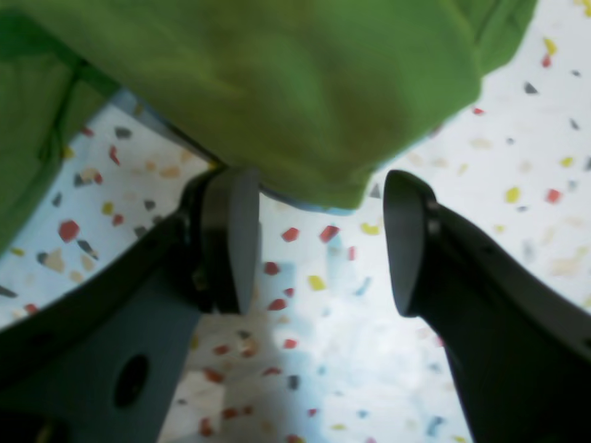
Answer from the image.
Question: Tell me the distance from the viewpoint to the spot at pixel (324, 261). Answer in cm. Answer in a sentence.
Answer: I'd estimate 21.5 cm.

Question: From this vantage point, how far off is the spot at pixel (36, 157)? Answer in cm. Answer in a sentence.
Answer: It's about 22.6 cm away.

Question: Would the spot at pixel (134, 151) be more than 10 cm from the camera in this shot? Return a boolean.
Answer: True

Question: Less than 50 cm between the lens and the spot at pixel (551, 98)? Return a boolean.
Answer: True

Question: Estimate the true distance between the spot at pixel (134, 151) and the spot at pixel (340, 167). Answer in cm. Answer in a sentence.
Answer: They're about 13.2 cm apart.

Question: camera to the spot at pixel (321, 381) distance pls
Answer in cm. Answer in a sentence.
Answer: That's 21.8 cm.

